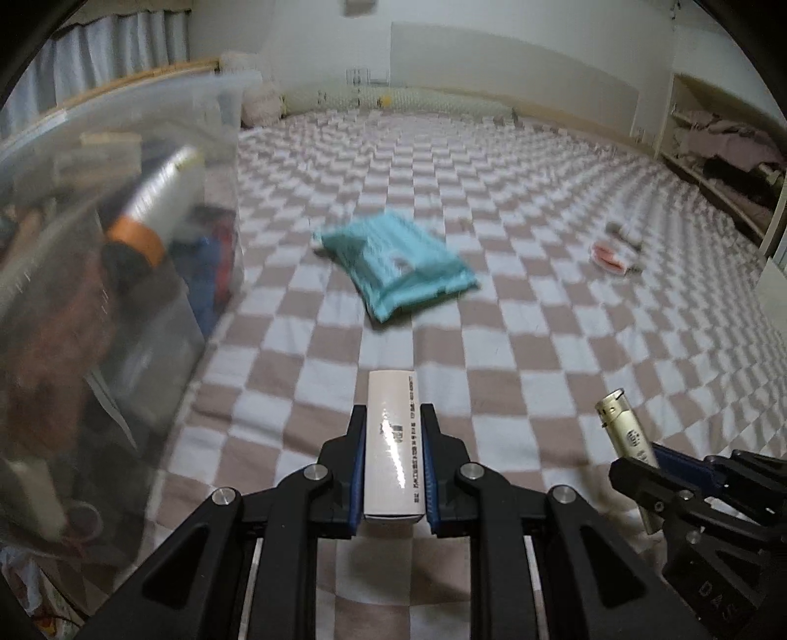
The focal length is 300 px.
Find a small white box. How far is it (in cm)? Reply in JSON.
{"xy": [393, 443], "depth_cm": 9.7}
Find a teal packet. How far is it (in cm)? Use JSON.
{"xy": [398, 260], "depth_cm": 23.8}
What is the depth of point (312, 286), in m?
0.27
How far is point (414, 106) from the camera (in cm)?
86.1
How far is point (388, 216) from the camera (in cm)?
28.7
